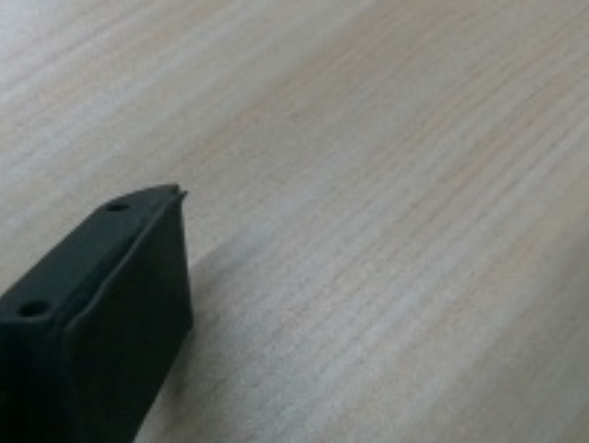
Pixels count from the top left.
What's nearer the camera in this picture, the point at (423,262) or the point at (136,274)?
the point at (136,274)

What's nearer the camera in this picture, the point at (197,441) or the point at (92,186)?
the point at (197,441)

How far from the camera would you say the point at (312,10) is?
0.14m

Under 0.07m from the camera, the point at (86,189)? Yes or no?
no

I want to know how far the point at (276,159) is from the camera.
0.12m

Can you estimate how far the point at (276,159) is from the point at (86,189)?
0.04m

